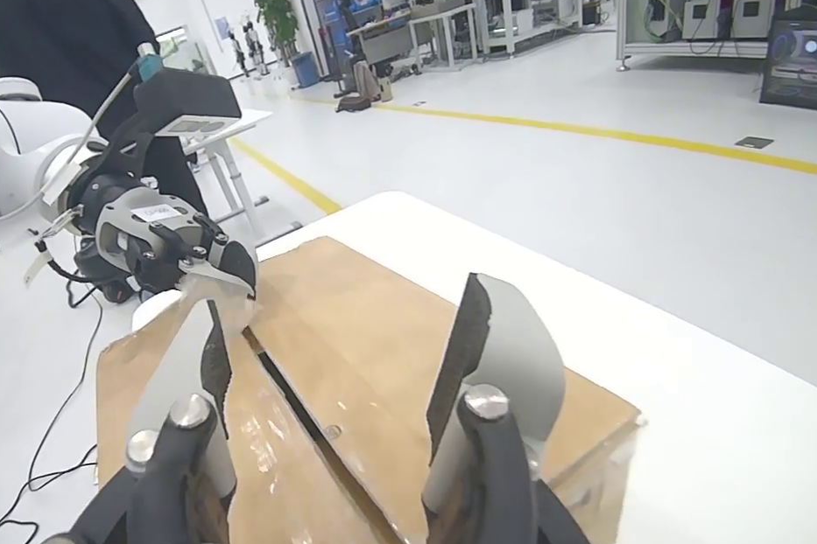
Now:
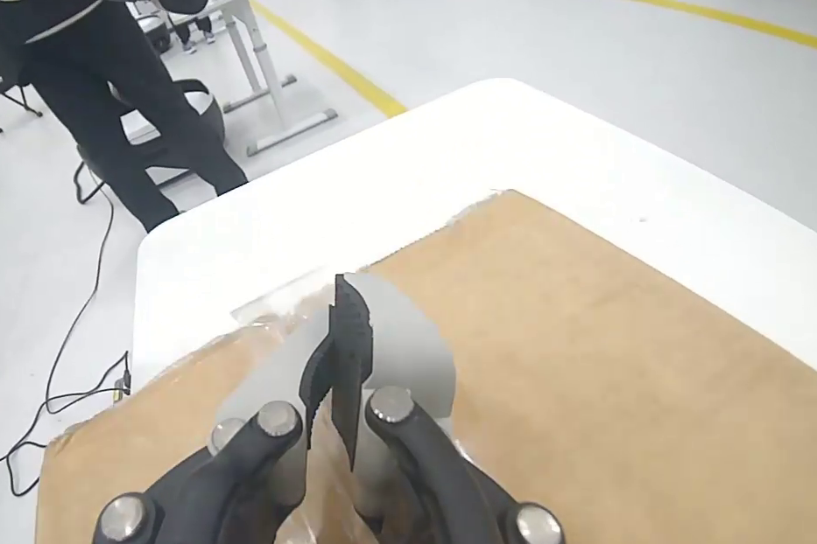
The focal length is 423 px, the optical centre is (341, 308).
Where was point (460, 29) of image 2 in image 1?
[403, 155]
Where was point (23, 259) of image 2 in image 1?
[13, 357]
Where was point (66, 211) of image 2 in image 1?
[55, 316]
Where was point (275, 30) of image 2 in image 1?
[250, 160]
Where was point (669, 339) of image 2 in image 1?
[355, 273]
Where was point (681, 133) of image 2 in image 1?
[576, 224]
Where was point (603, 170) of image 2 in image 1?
[442, 241]
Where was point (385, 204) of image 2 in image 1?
hidden
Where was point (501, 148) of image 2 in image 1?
[385, 233]
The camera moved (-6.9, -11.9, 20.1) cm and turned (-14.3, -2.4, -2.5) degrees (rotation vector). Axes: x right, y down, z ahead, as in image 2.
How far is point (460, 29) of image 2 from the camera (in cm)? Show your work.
Same point in image 1: (403, 155)
Lens distortion: too large to triangulate
Estimated depth: about 225.6 cm
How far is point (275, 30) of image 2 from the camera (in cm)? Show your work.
Same point in image 1: (250, 160)
Lens distortion: too large to triangulate
Estimated depth: about 322.4 cm
